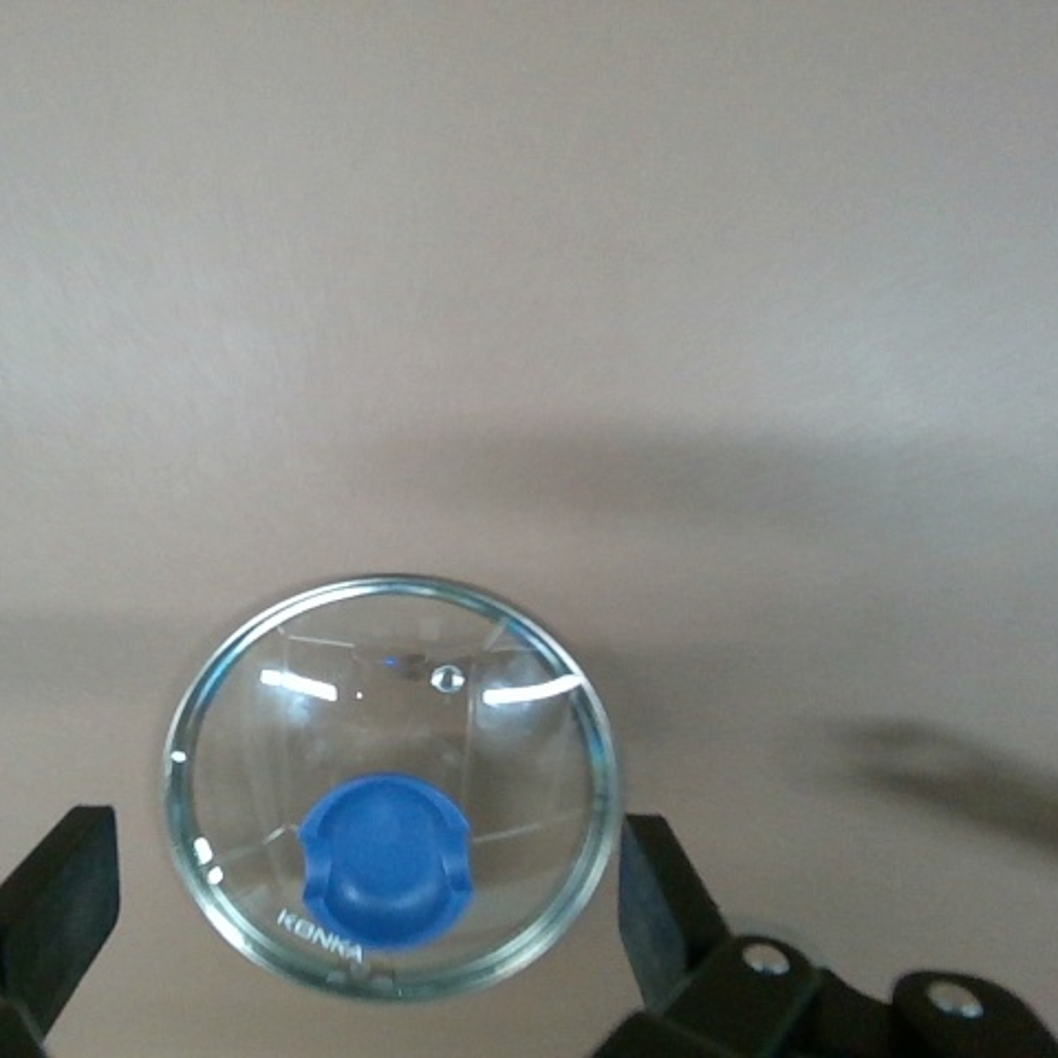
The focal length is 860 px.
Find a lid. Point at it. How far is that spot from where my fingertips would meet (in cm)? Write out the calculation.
Where the fingertips would meet: at (369, 861), depth ≈ 16.4 cm
Lid: at (336, 843), depth ≈ 28.0 cm
Forward = object depth - fingertip depth = 28.0 - 16.4 = 11.6 cm
Right of the fingertips ≈ -1.8 cm
Down from the fingertips ≈ 3.8 cm
Straight-line distance = √(forward² + right² + down²) = √(11.6² + (-1.8)² + 3.8²) = 12.3 cm
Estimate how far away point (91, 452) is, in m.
0.312
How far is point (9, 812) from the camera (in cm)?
33.2
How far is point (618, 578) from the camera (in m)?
0.321
